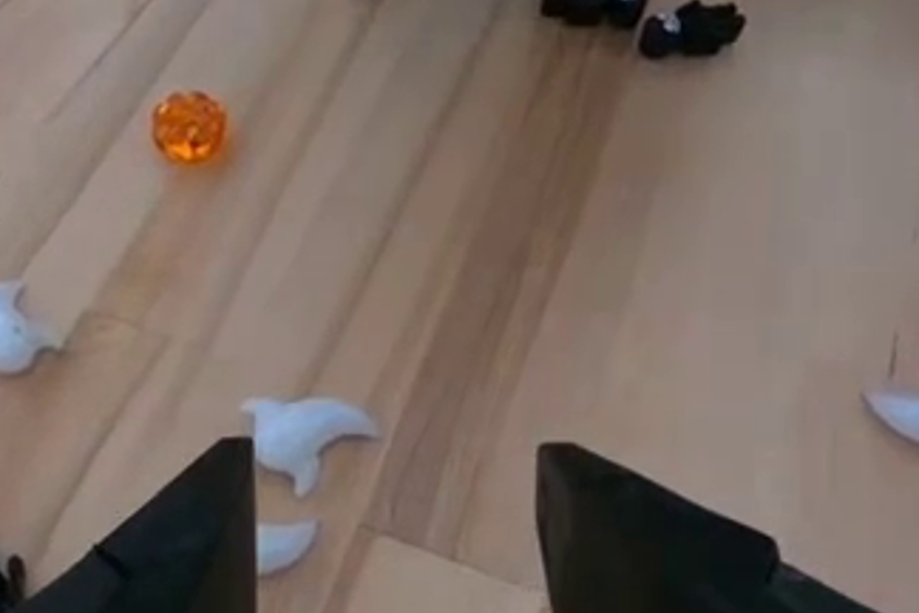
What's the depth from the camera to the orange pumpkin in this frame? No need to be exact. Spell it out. Twenty-eight centimetres
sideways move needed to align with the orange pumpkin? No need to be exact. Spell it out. Left: six centimetres
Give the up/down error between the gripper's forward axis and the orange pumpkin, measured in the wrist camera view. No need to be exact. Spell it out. Up: two centimetres
